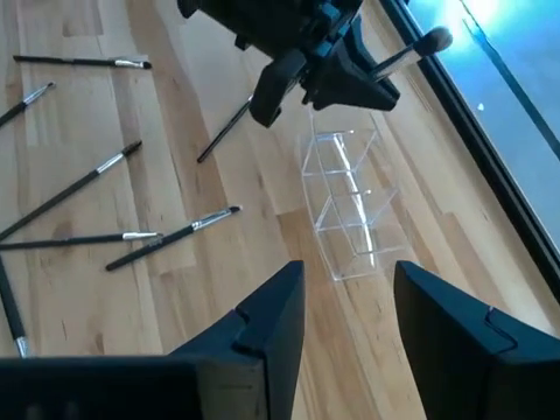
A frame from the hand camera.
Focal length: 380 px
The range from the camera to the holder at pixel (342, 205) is 41.5 cm.
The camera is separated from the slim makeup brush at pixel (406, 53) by 29.0 cm.
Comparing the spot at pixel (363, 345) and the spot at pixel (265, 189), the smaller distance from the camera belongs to the spot at pixel (363, 345).
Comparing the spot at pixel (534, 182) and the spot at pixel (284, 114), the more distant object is the spot at pixel (534, 182).
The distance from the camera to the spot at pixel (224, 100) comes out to 46.2 cm.
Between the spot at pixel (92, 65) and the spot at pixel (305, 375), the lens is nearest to the spot at pixel (305, 375).
